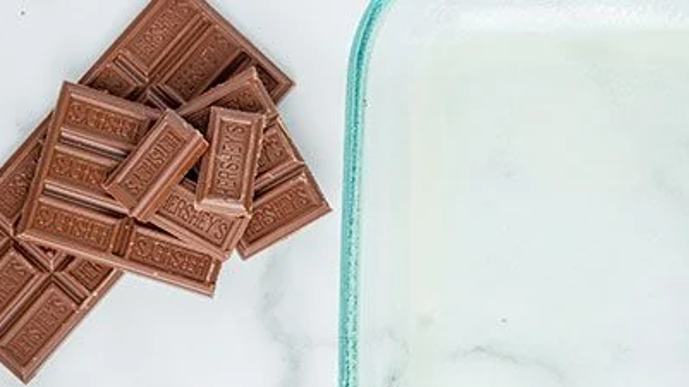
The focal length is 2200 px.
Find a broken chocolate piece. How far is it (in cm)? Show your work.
Position in the image: (157, 165)
Edges: (122, 207), (189, 126)
Size in the image = sqrt((189 - 122)**2 + (207 - 126)**2) = 105 px
True size ~ 3.4 cm
Distance from the camera = focal length * true size / size in the image = 2200 * 3.4 / 105 = 71.2 cm
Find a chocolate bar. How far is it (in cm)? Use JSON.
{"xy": [12, 276], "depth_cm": 71.0}
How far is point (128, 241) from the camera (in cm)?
71.1
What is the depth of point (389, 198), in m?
0.706
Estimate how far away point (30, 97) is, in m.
0.719
